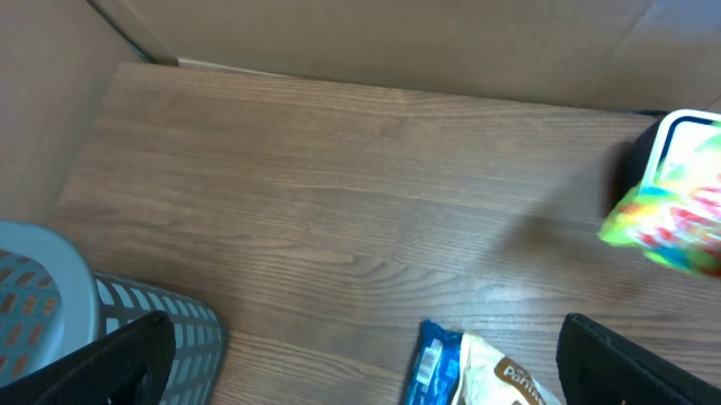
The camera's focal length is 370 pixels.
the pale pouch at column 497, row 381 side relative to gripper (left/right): right
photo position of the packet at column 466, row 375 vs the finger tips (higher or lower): lower
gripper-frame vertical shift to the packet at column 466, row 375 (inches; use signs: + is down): 10.8
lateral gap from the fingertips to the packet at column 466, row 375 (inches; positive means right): 4.6
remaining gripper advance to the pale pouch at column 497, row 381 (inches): 7.6
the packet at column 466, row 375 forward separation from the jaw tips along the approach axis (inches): 8.2
